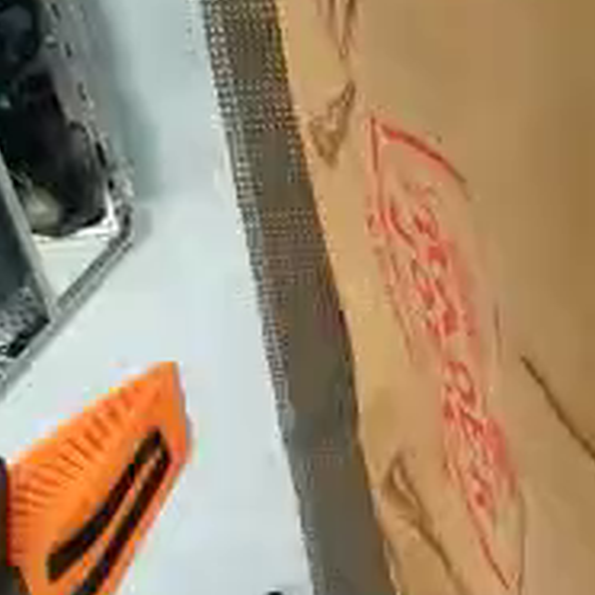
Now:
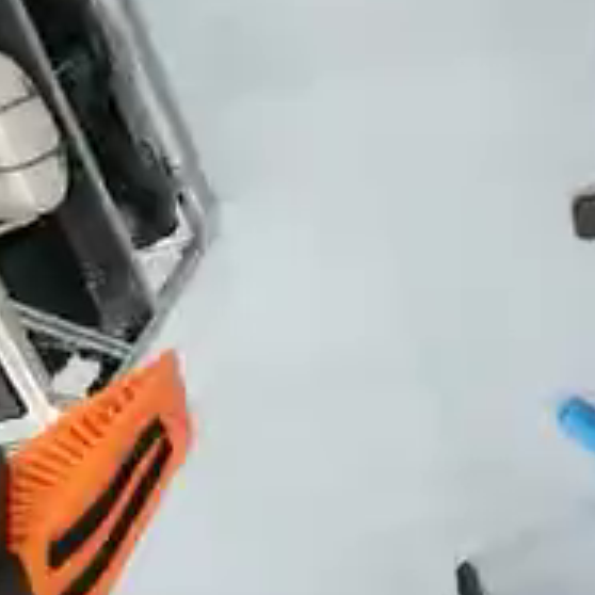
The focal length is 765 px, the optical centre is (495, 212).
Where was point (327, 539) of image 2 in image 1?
hidden
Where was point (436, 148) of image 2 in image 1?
hidden
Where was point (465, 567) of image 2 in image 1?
out of view
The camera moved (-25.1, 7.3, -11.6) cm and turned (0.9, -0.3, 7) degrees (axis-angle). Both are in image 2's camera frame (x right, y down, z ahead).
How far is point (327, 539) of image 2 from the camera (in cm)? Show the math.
Same point in image 1: hidden, so can't triangulate
Depth ≈ 149.0 cm
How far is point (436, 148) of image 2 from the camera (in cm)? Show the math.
Same point in image 1: hidden, so can't triangulate
Depth ≈ 120.9 cm
